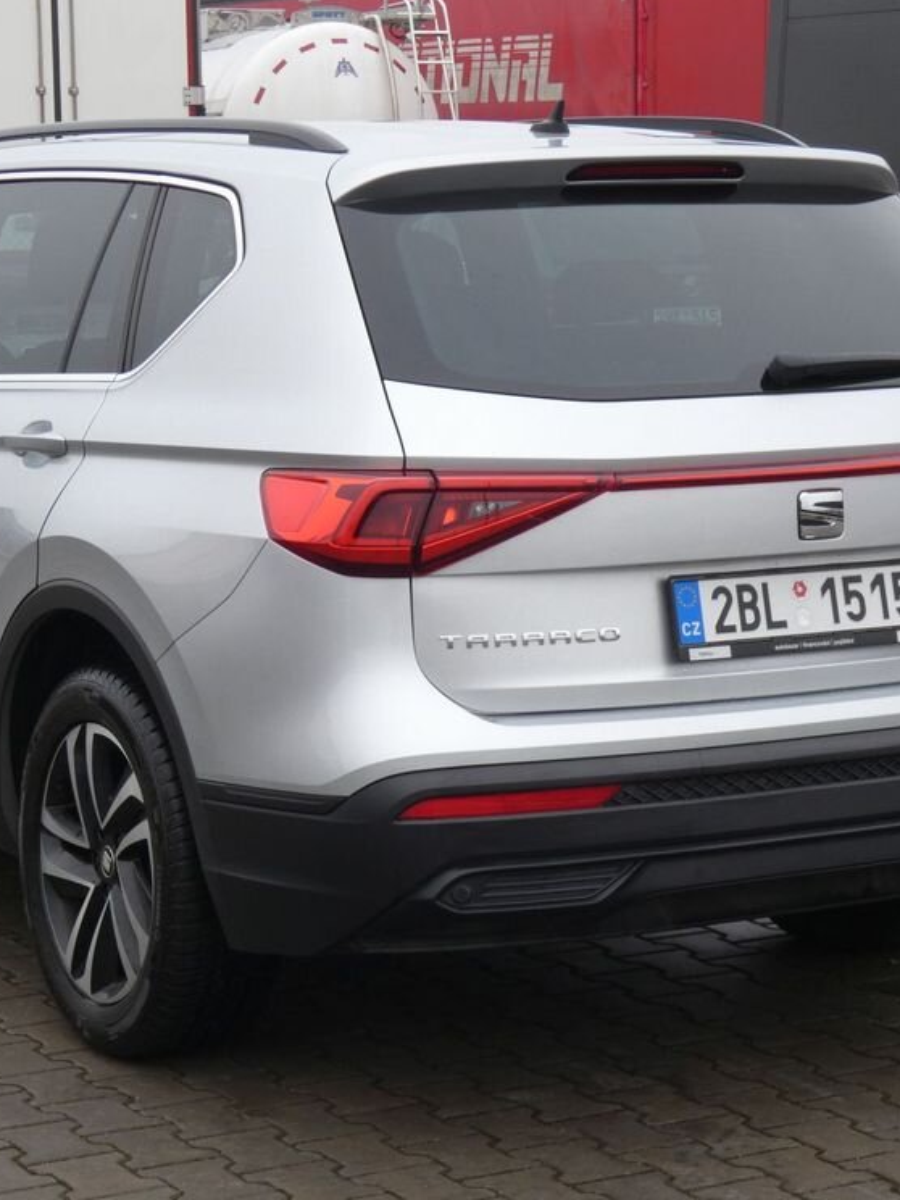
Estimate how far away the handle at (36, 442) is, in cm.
554.4
